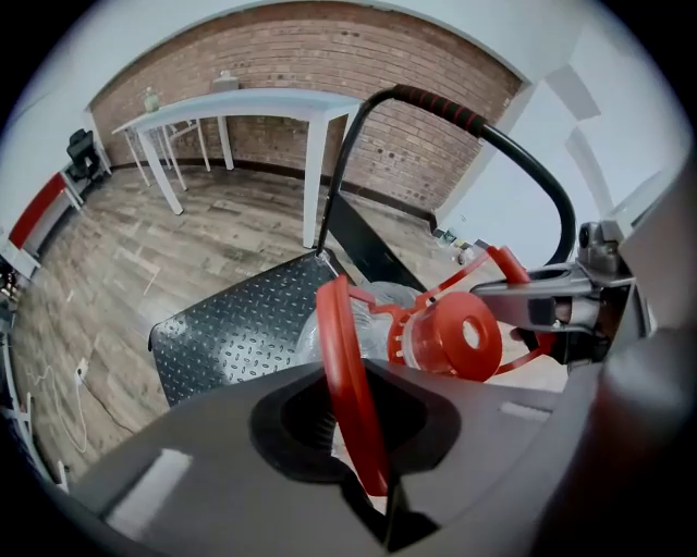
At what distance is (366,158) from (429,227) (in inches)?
32.52

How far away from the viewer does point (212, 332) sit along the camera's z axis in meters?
0.48

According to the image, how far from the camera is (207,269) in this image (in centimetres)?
74.5

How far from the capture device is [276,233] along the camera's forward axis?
0.97 meters

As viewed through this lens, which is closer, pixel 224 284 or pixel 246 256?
pixel 224 284

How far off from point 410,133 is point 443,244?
92.7 cm

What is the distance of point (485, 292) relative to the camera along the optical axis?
0.12 m

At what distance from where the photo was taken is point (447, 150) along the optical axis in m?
0.90

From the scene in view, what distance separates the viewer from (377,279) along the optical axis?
0.44m

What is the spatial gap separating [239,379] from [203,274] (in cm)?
63.4

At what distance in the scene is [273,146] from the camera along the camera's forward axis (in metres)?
1.08

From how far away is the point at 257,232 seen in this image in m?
0.94

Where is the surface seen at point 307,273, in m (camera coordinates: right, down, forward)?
(-0.175, -0.025, 0.686)

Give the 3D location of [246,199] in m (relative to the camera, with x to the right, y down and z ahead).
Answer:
(-0.779, -0.612, 1.061)

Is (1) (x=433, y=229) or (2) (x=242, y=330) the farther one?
(1) (x=433, y=229)

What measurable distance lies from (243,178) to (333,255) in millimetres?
1238

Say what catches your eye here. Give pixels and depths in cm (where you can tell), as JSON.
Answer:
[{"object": "white table", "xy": [252, 110]}, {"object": "red handle", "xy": [343, 369], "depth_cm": 7.2}]

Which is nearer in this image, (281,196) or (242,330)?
(242,330)
